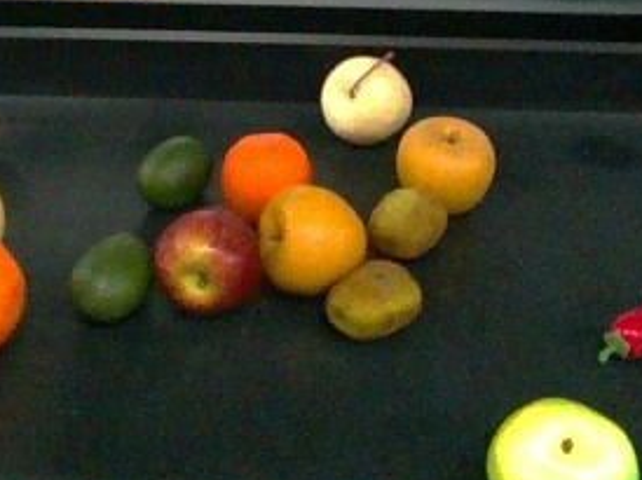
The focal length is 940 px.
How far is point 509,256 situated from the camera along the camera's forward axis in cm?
81.3

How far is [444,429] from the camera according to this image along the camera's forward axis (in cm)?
65.2

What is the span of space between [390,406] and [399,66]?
1.490ft

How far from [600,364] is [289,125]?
406 millimetres

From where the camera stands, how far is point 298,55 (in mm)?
991

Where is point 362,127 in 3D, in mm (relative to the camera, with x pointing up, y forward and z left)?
(112, 925, -39)

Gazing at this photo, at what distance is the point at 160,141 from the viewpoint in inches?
36.65

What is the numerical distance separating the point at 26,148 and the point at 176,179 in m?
0.188

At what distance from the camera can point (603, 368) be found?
0.709 m

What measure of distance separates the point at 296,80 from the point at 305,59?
0.085ft

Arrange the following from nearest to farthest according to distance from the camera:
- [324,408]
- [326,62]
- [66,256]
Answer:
[324,408] → [66,256] → [326,62]

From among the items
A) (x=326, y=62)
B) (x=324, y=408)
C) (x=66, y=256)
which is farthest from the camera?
(x=326, y=62)

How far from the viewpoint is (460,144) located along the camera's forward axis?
836mm

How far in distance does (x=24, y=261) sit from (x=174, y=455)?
244 mm

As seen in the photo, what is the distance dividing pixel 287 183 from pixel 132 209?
0.481 ft

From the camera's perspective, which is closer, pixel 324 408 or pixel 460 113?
pixel 324 408

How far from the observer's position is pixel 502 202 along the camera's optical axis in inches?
34.56

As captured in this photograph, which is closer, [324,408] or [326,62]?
[324,408]

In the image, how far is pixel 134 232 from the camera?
2.654 ft

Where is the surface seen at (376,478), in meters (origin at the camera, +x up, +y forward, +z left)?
(-0.150, 0.616, -0.033)

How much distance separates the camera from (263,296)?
748mm

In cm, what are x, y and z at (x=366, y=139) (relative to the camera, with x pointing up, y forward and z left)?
(10.1, 93.6, -4.4)
